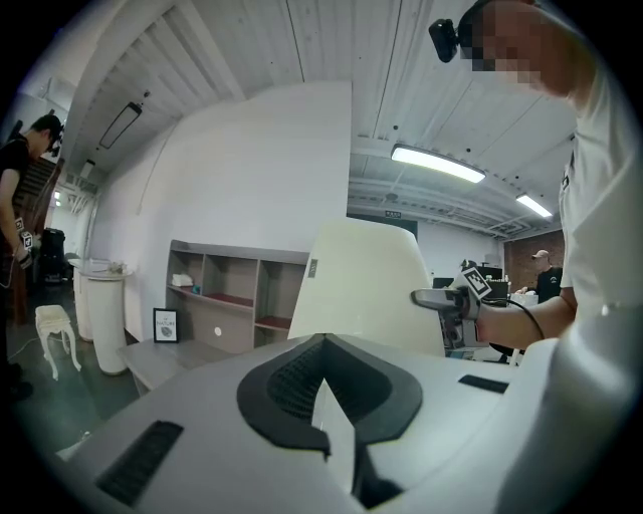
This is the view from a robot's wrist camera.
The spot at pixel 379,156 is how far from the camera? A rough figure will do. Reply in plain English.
Close to 1.60m.
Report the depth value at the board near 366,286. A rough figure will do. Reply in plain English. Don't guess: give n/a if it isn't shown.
About 0.24m from the camera.
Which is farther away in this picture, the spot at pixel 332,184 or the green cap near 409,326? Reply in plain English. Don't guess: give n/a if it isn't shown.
n/a
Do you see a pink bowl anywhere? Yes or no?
No
